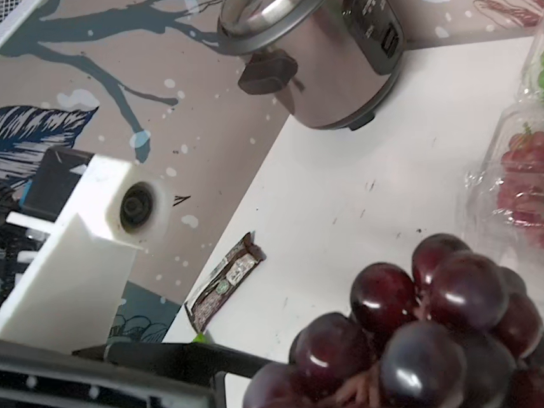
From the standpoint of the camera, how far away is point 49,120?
617mm

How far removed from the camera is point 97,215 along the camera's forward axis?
7.67 inches

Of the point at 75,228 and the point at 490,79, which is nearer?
the point at 75,228

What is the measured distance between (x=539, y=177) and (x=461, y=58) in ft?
0.89

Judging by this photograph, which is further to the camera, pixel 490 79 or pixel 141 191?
pixel 490 79

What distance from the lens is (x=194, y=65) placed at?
70.3 centimetres

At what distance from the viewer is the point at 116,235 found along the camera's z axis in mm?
200

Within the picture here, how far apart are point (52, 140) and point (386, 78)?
0.42 m

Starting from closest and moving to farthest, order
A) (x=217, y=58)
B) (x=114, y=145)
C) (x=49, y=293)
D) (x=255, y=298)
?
(x=49, y=293), (x=255, y=298), (x=114, y=145), (x=217, y=58)

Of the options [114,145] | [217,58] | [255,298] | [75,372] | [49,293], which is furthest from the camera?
[217,58]

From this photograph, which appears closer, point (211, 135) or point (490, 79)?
point (490, 79)

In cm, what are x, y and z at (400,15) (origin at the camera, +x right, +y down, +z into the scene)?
(19.1, -25.8, 61.3)

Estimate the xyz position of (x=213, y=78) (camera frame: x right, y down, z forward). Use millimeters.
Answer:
(-79, -181, 722)

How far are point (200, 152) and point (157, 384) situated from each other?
0.62 metres

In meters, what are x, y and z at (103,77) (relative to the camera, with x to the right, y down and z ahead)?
(-0.206, -0.151, 0.642)

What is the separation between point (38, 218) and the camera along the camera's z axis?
8.03 inches

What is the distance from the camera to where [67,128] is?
0.63 m

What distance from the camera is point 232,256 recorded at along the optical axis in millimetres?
598

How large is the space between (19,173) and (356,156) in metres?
0.40

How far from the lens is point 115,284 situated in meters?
0.21

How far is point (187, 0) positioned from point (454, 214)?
0.50m

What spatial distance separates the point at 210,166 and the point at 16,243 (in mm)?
534

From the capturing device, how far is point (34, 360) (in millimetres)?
125
